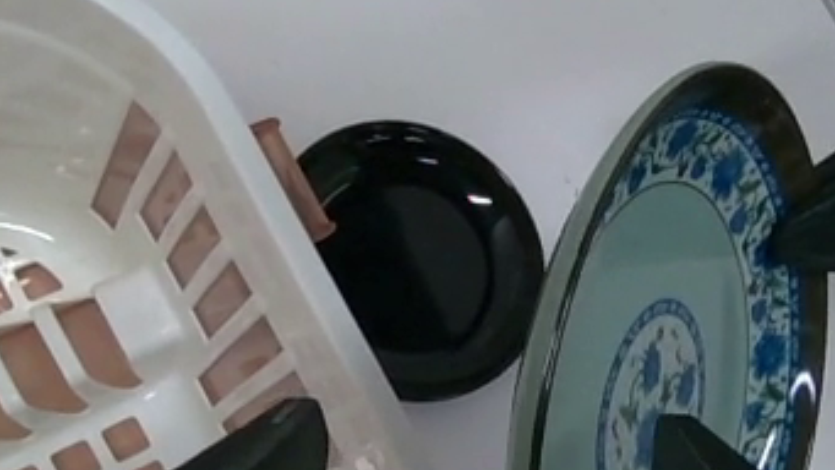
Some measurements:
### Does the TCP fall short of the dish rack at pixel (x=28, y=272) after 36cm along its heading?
no

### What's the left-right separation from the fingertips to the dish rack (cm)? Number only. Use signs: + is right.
-21.0

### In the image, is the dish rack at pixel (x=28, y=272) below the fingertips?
no

